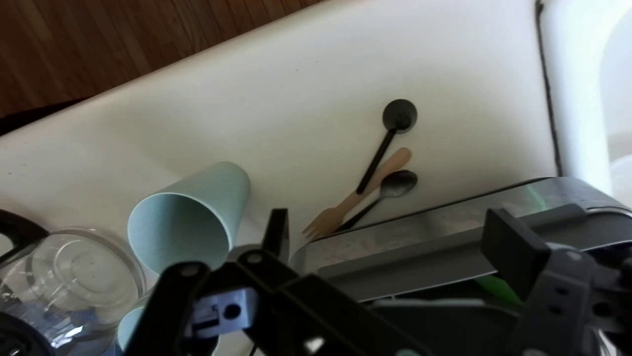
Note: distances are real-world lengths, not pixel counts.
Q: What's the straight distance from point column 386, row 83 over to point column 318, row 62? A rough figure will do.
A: 7 cm
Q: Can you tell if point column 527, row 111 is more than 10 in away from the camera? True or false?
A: true
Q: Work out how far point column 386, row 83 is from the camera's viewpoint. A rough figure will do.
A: 36 cm
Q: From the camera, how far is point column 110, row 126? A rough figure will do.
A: 40 cm
